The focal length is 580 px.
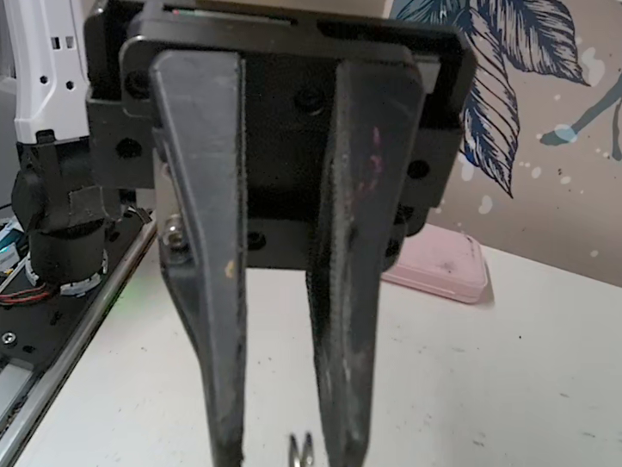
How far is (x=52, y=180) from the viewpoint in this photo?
0.43m

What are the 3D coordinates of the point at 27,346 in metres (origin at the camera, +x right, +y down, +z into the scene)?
(-0.229, 0.083, 0.475)

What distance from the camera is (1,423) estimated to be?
17.13 inches

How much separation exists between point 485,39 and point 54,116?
1.616 feet

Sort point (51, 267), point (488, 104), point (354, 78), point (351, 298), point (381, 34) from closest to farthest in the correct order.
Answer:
point (351, 298), point (354, 78), point (381, 34), point (51, 267), point (488, 104)

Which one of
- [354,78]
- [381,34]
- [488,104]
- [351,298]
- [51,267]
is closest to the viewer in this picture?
[351,298]

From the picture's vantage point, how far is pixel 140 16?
141mm

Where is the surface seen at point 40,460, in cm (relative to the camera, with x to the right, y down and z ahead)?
(-19.2, 14.7, 42.0)

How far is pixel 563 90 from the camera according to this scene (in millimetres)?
697

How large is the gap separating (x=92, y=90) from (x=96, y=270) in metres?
0.40

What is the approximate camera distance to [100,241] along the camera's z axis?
50.9 centimetres

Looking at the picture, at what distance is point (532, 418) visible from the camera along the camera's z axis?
0.55 m

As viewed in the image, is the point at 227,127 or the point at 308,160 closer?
the point at 227,127

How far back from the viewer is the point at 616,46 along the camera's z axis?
0.66 metres

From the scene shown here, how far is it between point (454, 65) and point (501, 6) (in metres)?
0.57

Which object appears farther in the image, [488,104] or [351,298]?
[488,104]

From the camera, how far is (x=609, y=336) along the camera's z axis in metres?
0.67

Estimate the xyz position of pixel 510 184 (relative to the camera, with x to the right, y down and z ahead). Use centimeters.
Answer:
(26.5, -6.4, 77.4)

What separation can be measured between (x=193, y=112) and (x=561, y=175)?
0.72 metres

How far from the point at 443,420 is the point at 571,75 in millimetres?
414

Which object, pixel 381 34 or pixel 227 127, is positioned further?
pixel 381 34

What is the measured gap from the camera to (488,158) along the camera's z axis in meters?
0.76

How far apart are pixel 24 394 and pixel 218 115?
1.348 ft
